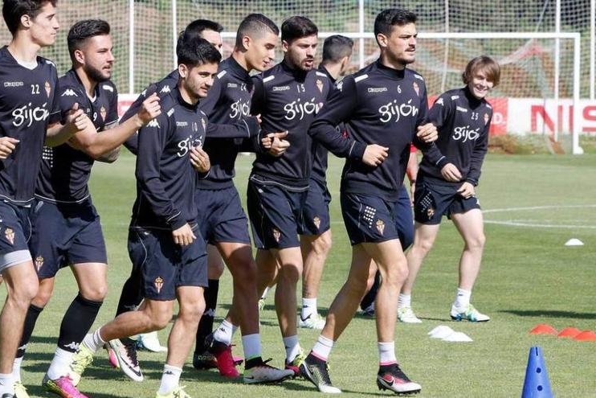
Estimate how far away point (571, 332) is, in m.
20.172
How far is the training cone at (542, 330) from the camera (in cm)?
2046.9
